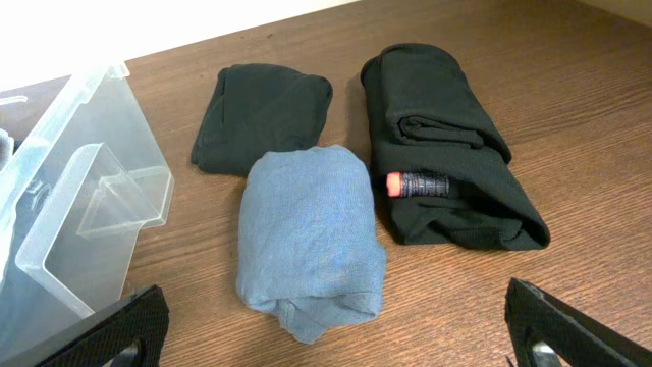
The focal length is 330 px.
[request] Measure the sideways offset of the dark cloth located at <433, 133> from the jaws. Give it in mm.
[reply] Maybe 86 millimeters to the right.
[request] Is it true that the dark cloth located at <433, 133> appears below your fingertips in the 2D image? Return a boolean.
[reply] False.
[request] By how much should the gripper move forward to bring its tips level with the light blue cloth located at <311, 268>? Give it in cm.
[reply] Close to 7.5 centimeters.
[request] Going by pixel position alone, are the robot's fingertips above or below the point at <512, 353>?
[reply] The robot's fingertips appear above the point at <512, 353> in the camera image.
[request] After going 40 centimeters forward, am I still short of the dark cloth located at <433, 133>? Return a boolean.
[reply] False
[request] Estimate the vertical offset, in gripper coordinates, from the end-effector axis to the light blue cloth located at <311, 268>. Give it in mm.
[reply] You'd move 48 millimeters down.
